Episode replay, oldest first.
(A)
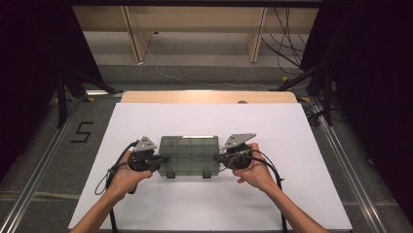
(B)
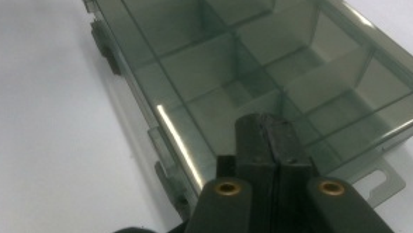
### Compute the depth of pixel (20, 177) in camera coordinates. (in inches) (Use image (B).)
7.5 inches.

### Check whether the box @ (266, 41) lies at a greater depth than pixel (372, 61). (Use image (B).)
Yep.

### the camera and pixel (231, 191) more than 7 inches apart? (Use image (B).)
Nope.

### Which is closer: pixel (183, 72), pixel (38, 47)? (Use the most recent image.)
Pixel (183, 72).

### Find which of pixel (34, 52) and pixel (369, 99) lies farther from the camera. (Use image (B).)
Pixel (34, 52).

